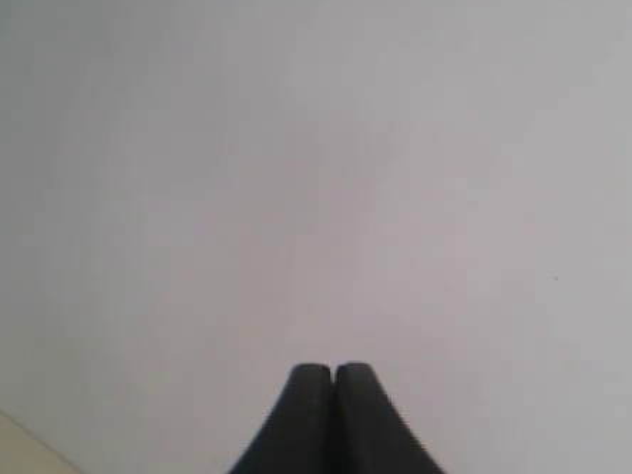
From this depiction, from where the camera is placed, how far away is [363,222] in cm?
83.4

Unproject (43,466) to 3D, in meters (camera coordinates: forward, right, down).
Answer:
(1.005, -0.380, 0.320)

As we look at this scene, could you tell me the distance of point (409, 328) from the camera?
2.656 feet

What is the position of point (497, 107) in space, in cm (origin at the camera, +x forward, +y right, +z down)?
(76.6, 20.0, -14.3)

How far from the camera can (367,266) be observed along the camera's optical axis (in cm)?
83.3

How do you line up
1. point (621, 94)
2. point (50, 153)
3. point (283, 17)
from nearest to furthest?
point (621, 94), point (283, 17), point (50, 153)

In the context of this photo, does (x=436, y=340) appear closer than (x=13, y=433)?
Yes

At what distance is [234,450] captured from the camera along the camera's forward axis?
3.006 ft

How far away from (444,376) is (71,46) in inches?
27.81

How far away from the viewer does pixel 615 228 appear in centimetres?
71.6

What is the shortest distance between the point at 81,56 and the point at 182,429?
54.9 centimetres

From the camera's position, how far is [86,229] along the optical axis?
1022 millimetres

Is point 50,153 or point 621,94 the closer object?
point 621,94

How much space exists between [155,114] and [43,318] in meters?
0.352

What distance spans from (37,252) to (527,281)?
0.712 m

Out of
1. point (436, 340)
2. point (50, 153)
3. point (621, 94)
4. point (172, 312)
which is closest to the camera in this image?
point (621, 94)

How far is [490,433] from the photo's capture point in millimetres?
771

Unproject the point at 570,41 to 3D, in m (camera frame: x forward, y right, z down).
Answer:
(0.736, 0.268, -0.206)

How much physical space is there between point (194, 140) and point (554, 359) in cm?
52.7

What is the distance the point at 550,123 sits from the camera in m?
0.743

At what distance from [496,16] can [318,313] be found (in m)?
0.402

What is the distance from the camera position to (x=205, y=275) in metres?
0.934

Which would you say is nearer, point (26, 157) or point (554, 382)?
point (554, 382)
